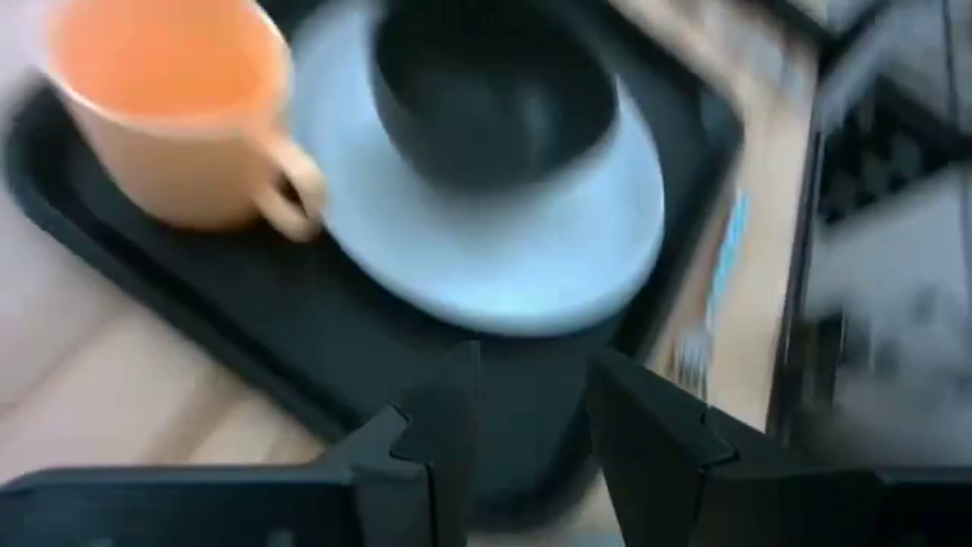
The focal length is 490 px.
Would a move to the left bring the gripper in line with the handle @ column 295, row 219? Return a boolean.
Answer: true
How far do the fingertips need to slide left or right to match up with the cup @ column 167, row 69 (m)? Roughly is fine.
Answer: 0.17 m to the left
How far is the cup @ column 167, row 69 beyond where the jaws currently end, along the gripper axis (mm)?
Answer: 156 mm
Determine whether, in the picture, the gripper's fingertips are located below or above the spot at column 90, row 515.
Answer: above
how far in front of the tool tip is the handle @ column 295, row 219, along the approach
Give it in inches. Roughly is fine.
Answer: 6 in
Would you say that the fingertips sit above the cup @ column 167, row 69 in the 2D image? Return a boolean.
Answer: false
